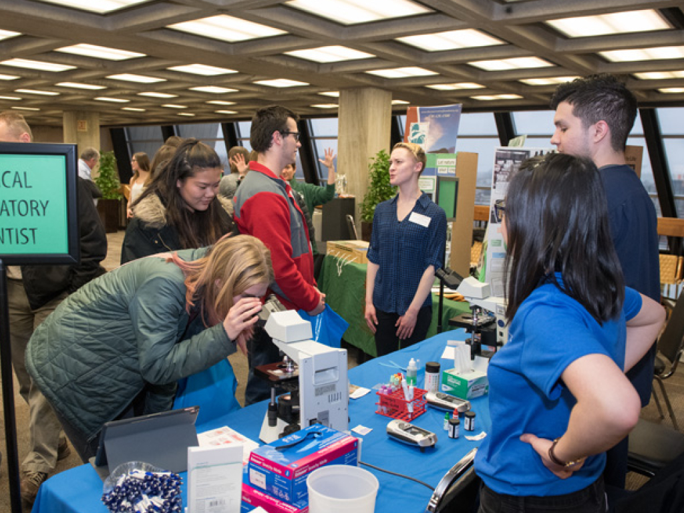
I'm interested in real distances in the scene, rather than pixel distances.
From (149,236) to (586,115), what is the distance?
1.68 metres

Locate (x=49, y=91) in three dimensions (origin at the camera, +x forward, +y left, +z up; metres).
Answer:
(9.46, 4.92, 2.77)

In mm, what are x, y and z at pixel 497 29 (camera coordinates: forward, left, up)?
(4592, -1240, 1817)

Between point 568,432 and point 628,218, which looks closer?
point 568,432

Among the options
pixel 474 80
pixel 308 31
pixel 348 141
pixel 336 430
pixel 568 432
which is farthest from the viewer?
pixel 348 141

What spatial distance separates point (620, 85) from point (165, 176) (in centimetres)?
169

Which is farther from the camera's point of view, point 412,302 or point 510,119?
point 510,119

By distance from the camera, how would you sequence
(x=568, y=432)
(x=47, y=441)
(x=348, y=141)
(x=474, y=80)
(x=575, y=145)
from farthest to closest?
(x=348, y=141) → (x=474, y=80) → (x=47, y=441) → (x=575, y=145) → (x=568, y=432)

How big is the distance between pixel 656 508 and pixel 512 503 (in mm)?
358

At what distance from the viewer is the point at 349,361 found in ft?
15.8

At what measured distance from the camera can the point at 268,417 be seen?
5.18 feet

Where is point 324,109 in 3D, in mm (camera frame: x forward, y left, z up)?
(11478, 349, 2974)

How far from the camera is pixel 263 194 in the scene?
2.53 metres

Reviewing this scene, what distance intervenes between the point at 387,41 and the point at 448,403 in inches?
174

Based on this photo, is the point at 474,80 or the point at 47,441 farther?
the point at 474,80

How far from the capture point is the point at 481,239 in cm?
909

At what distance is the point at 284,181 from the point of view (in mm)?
2662

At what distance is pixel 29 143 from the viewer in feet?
4.27

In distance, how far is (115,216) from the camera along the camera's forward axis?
12.8 metres

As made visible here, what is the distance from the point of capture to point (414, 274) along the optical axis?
9.75ft

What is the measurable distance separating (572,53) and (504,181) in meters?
2.80

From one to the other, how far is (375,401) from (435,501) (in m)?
0.72

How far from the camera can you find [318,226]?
7.20 m
